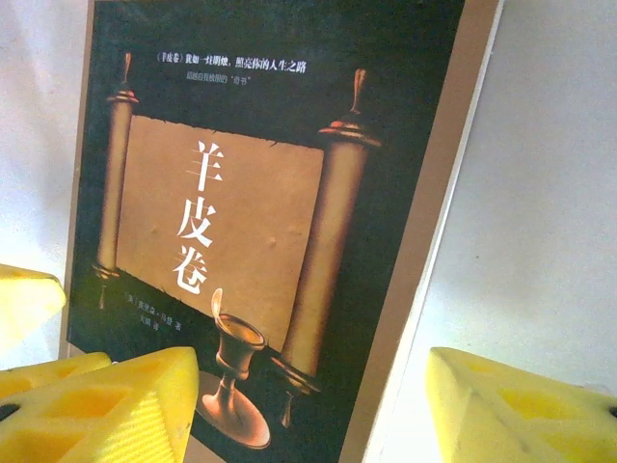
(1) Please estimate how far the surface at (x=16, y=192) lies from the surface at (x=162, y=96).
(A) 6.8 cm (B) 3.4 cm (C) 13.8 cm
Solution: C
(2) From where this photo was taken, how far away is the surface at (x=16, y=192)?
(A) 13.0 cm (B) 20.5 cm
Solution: B
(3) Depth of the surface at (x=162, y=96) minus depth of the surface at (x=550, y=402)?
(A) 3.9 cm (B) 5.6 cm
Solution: B
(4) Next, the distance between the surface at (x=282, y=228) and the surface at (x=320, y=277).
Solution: 1.7 cm
